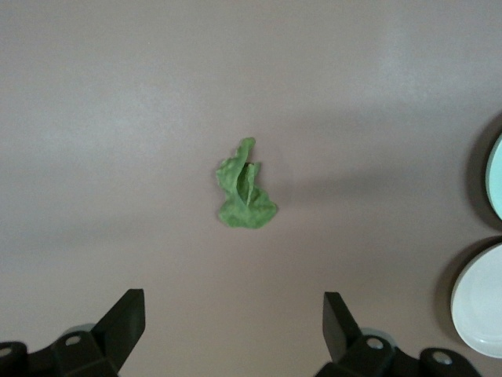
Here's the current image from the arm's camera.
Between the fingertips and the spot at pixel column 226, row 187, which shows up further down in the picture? In the picture, the fingertips appear further down.
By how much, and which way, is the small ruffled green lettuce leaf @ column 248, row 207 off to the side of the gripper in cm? Roughly 0.3 centimetres to the right.
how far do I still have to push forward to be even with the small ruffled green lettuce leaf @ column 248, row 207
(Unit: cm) About 22.8 centimetres along the axis.
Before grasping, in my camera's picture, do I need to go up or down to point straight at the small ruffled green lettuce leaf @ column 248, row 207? Up in the wrist-cam view.
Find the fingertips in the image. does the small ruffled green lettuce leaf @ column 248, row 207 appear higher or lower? In the image, the small ruffled green lettuce leaf @ column 248, row 207 appears higher than the fingertips.
